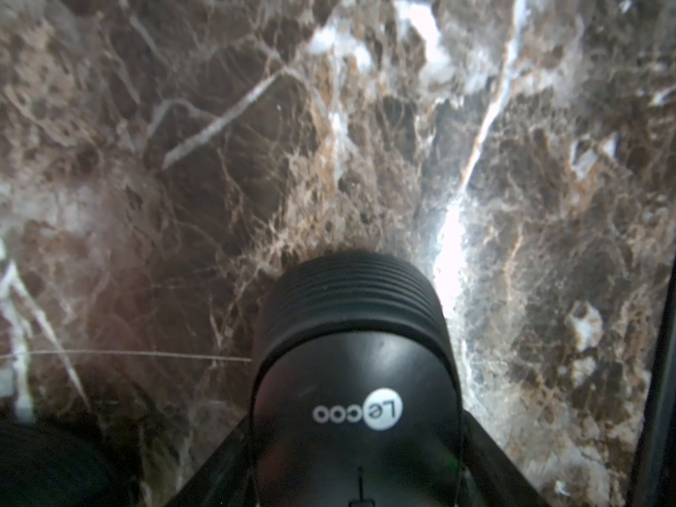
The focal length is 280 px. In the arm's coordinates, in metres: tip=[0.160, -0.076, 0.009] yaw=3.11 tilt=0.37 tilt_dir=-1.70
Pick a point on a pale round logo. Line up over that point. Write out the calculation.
Pale round logo: pixel (382, 410)
Spot straight below the gripper: (356, 423)
Offset right in the picture ≈ 0.004 m
Offset up in the picture ≈ 0.020 m
Picture right, in the arm's axes = (cos(yaw), sin(yaw)) = (cos(3.11), sin(3.11)) = (-1.000, 0.032)
Picture up, in the arm's axes = (-sin(yaw), cos(yaw)) = (-0.032, -1.000)
Move = offset right * picture right + offset up * picture up = 0.004 * (-1.000, 0.032) + 0.020 * (-0.032, -1.000) = (-0.005, -0.020) m
New position = tip + move = (0.160, -0.076) + (-0.005, -0.020) = (0.155, -0.096) m
Length of the move = sqrt((-0.005)^2 + (-0.020)^2) = 0.021 m
Lined up to begin with (within 0.02 m)? 0.021 >= 0.02, so no
